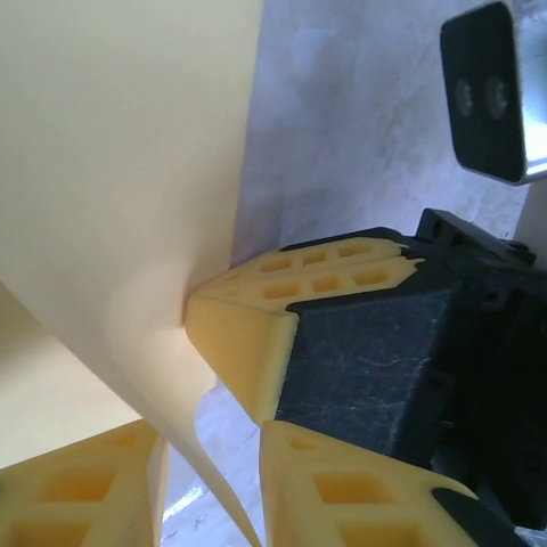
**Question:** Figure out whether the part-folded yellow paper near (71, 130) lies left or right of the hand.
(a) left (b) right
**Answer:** (a)

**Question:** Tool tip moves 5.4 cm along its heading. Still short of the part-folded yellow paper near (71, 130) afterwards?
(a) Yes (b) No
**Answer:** (b)

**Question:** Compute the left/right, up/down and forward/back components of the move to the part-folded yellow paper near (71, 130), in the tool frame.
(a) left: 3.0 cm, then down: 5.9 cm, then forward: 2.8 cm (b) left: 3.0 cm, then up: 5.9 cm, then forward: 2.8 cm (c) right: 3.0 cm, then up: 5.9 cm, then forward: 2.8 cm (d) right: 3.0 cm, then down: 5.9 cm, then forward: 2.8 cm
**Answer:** (b)

